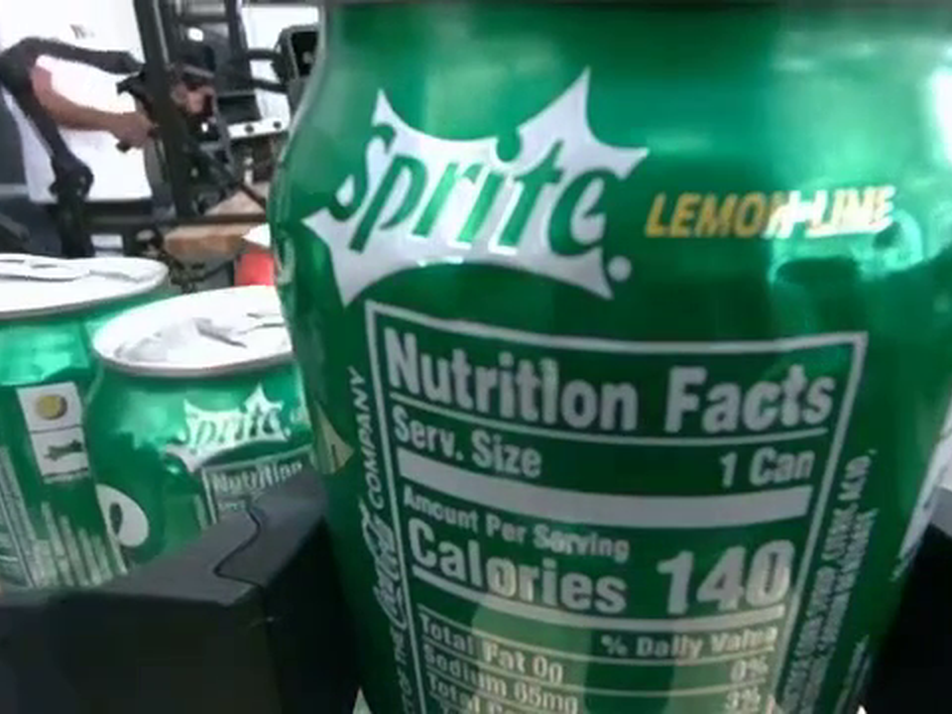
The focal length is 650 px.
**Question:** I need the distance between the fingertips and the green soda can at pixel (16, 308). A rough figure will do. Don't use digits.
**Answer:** Fifteen centimetres

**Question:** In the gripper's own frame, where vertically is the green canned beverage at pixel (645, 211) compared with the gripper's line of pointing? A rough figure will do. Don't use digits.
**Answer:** Up five centimetres

